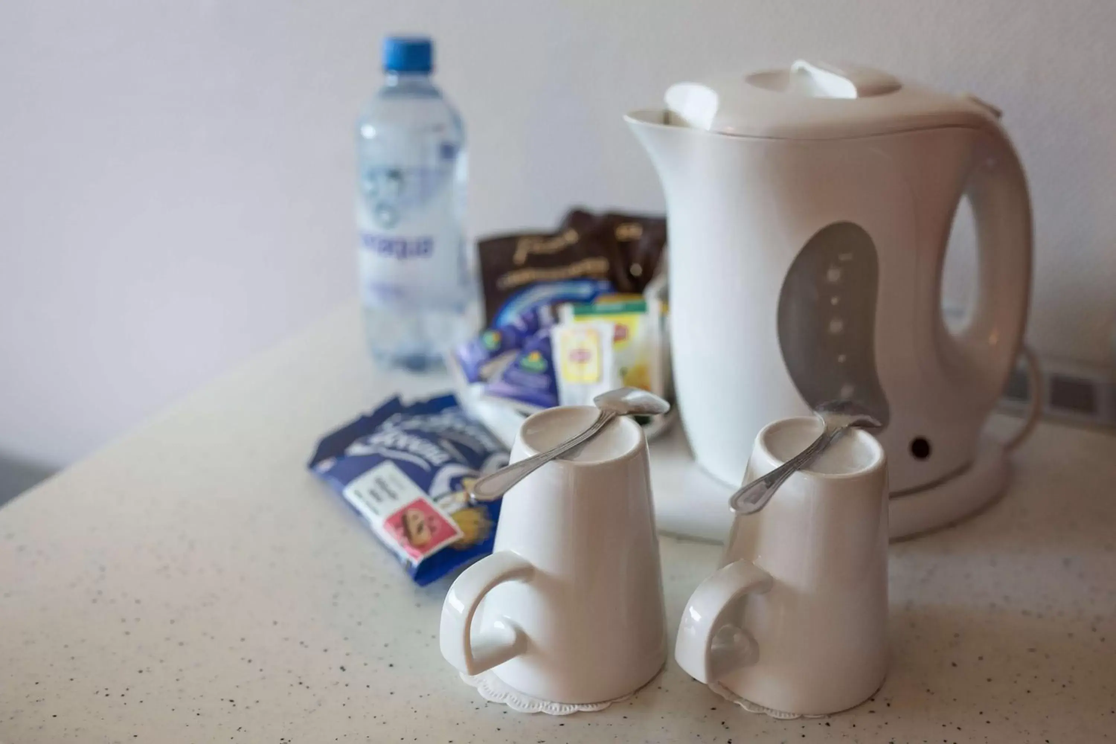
Could you tell me the width of the plastic water bottle in centimetres? Number only.
6.3
Tell me which of the blue snack packet at <416, 480> and the white ceramic mug at <568, 571> is more distant from the lens.
blue snack packet
How far is the kettle lid from me, looking through this camera in centimetres? Number only.
67.6
With the gripper opened to 7 cm, will the blue snack packet at <416, 480> fit between the fingers?
No
For my lab report, what is the width of the white ceramic mug at <568, 571> in centimetres? Number only.
7.8
Grasp planning: width of the white electric kettle in centimetres? Number only.
21.9
